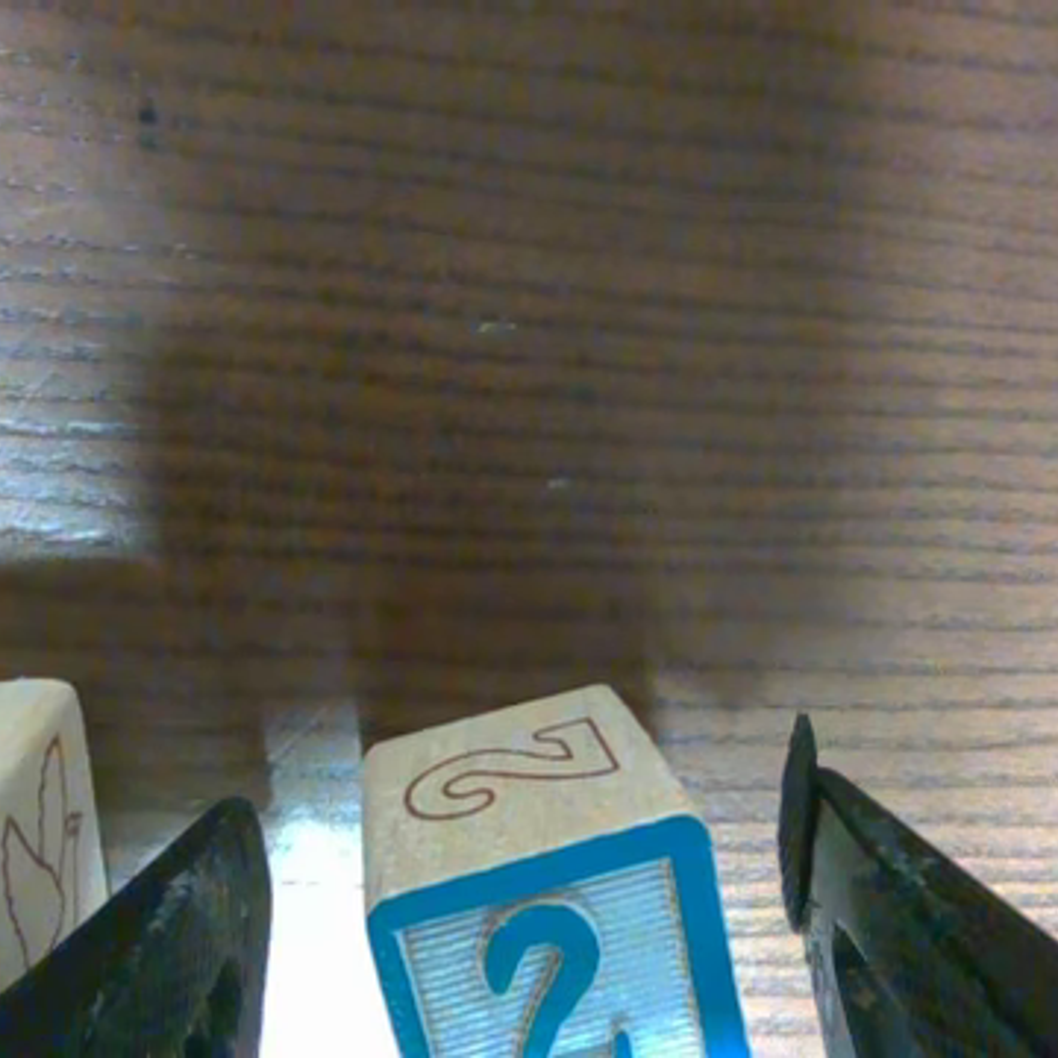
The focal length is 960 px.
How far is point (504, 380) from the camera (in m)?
0.100
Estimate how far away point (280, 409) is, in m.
0.097
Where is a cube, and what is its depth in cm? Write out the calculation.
Location: (548, 924)
Endpoints: (367, 925), (711, 863)
Size in the image = √((711 − 367)² + (925 − 863)²) = 350 px
True size ≈ 2.9 cm
Distance from the camera = focal length × true size / size in the image = 960 × 2.9 / 350 = 8.0 cm
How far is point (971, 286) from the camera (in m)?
0.106
